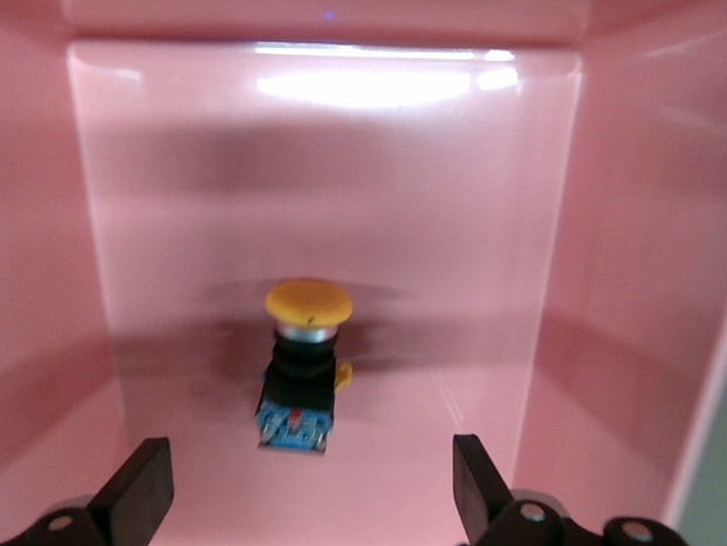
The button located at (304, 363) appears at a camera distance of 210 millimeters.
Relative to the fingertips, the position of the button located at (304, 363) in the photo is higher.
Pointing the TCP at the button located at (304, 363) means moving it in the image up.
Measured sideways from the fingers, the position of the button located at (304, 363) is 7 millimeters to the left.
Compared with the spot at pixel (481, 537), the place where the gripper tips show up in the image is higher.
